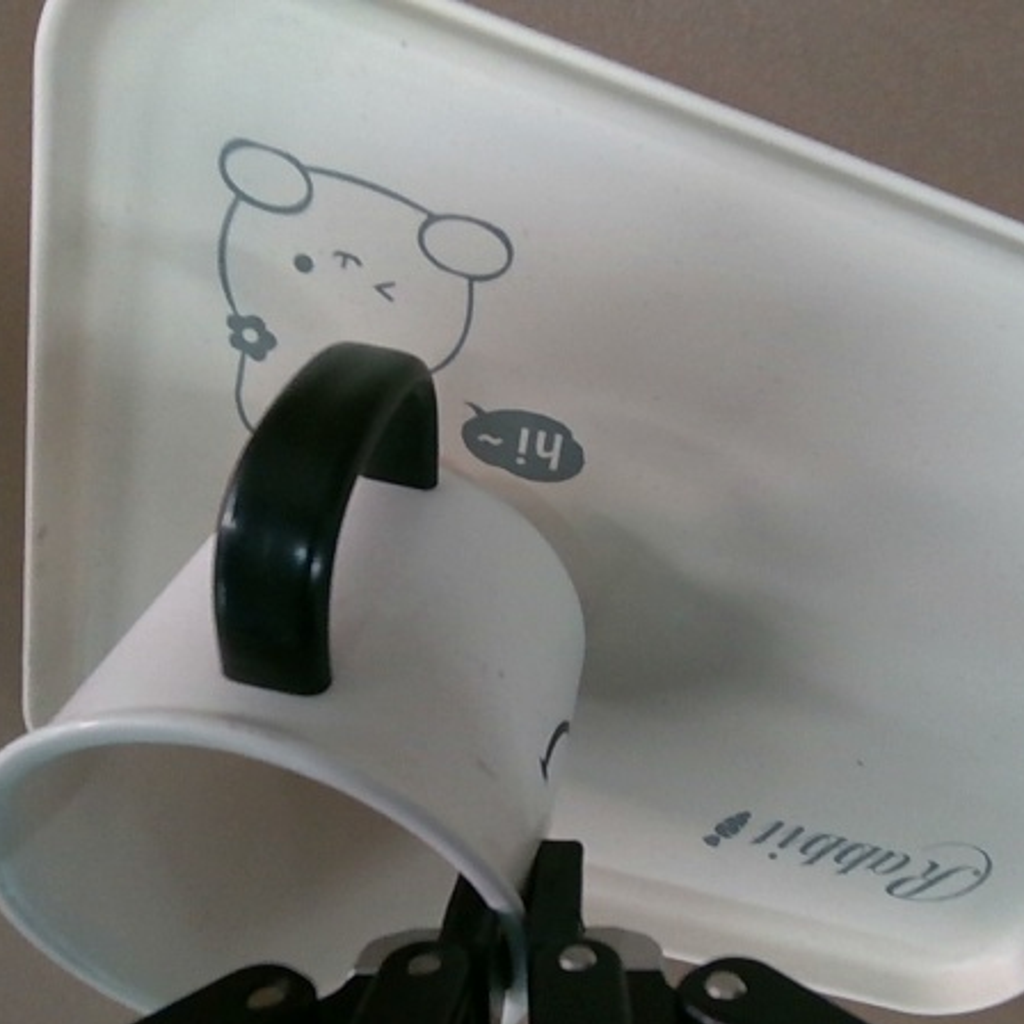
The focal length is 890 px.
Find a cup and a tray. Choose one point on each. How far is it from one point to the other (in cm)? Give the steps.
Cup: pixel (241, 798), depth: about 19.2 cm
Tray: pixel (917, 497), depth: about 20.3 cm
Gap across the image: about 16.5 cm
Depth gap = 20.3 - 19.2 = 1.1 cm
Straight-line distance = sqrt(gap across the image^2 + depth gap^2) = sqrt(16.5^2 + 1.1^2) = 16.5 cm
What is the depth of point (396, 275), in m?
0.183
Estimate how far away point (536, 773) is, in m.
0.153
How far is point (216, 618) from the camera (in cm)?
11.5
